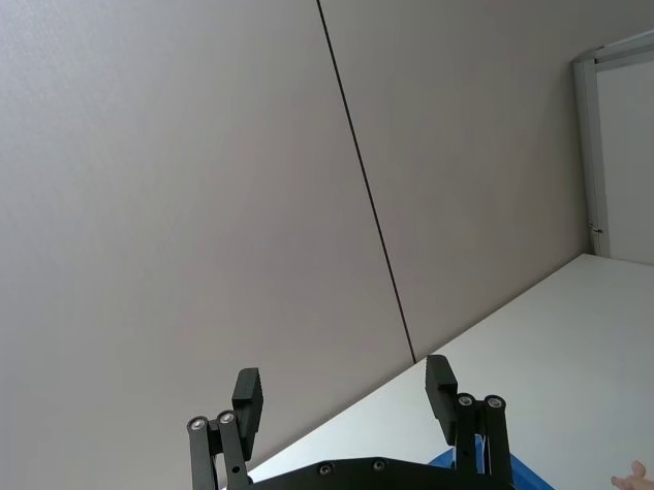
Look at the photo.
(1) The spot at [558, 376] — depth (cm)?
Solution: From the lens, the spot at [558, 376] is about 51.3cm away.
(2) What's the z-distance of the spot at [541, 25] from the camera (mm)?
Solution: The depth of the spot at [541, 25] is 624mm.
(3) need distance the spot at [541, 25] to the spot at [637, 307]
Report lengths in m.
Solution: A string stretched from the spot at [541, 25] to the spot at [637, 307] would measure 0.454m.
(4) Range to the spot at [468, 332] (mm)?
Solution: The spot at [468, 332] lies at roughly 645mm from the camera.
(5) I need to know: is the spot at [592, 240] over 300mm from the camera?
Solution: Yes
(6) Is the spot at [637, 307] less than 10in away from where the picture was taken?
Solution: No
